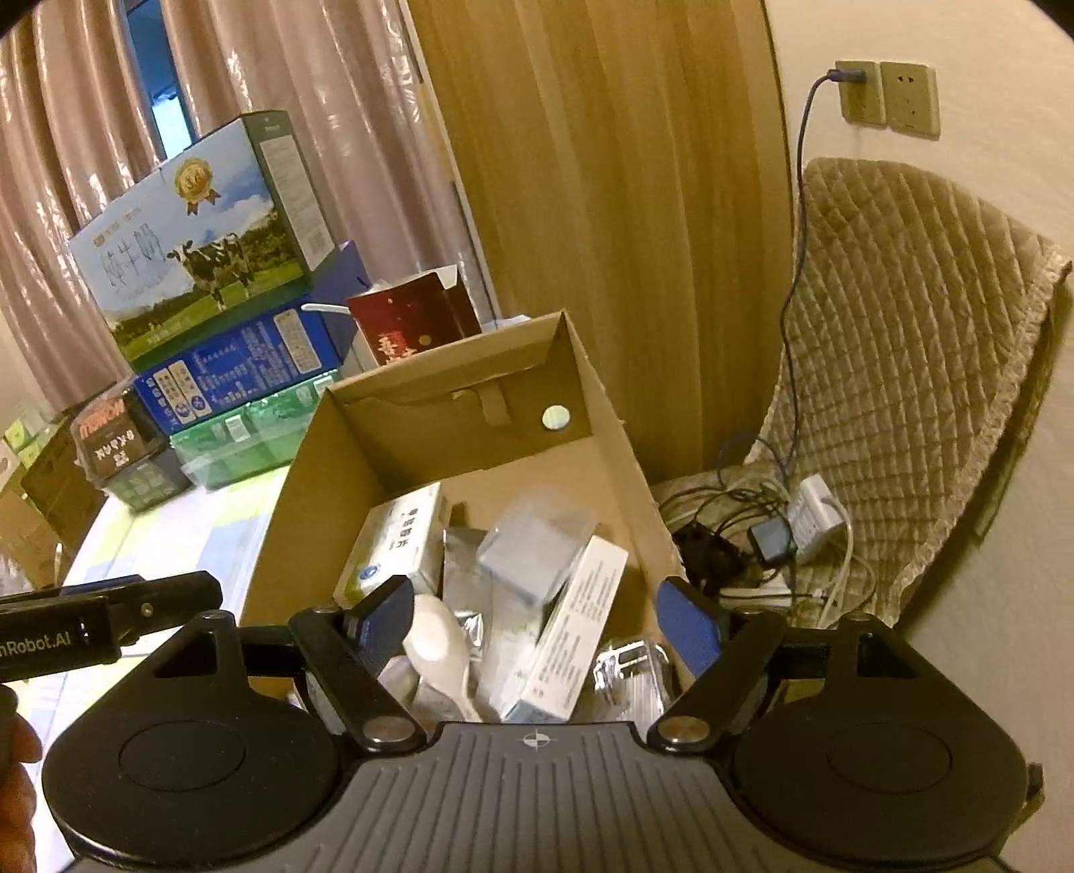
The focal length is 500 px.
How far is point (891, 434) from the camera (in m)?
0.514
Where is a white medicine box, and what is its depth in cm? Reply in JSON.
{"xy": [397, 537], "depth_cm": 36.1}
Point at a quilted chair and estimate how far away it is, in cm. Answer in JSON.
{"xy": [905, 375], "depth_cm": 46.6}
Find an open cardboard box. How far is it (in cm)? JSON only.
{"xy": [295, 484], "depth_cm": 31.5}
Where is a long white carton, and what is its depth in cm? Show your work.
Pixel: (576, 624)
Edges: (546, 626), (597, 651)
Size in pixels = sqrt((597 - 546)**2 + (651 - 626)**2) = 57 px
Actual size ~ 3.1 cm
Depth = focal length * actual size / size in pixels = 500 * 3.1 / 57 = 27.2 cm
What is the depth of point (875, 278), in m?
0.478
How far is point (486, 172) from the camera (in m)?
0.582
